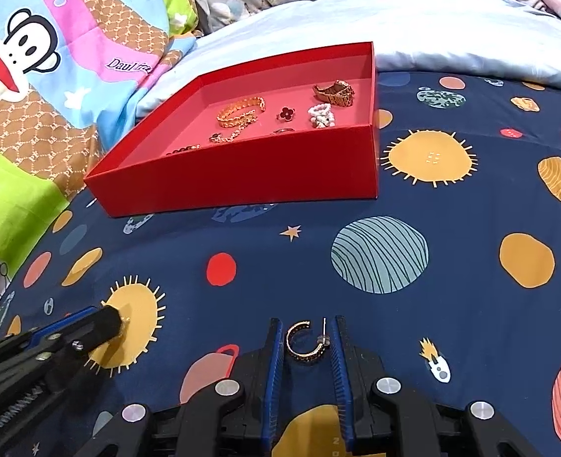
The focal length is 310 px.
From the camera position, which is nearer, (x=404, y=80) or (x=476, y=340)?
(x=476, y=340)

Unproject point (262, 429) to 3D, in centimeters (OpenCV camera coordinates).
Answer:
(-0.6, 5.0, 6.5)

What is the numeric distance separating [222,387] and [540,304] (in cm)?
13.9

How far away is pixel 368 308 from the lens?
5.21 inches

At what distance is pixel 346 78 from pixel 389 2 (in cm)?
67.4

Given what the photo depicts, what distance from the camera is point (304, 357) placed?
12.2cm

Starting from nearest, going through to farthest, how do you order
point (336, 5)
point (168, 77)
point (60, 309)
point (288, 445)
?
point (288, 445) < point (60, 309) < point (168, 77) < point (336, 5)

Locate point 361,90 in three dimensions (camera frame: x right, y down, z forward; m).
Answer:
(0.086, -0.154, 0.309)

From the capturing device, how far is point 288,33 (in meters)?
0.52

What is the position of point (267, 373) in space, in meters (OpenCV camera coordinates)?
(-0.004, 0.043, 0.085)

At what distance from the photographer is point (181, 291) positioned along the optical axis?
6.83 inches

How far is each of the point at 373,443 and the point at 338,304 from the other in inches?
3.17

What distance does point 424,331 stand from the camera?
115mm

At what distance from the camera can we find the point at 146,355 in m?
0.15

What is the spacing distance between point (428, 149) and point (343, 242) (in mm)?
107

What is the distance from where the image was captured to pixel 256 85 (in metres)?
0.38

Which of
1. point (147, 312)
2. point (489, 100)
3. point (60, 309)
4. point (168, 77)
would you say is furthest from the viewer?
point (168, 77)

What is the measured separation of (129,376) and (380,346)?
0.13m

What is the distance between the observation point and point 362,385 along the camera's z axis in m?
0.08

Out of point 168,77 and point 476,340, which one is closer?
point 476,340

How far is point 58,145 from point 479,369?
22.15 inches

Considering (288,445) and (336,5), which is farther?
(336,5)

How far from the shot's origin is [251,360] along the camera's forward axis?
0.09 metres
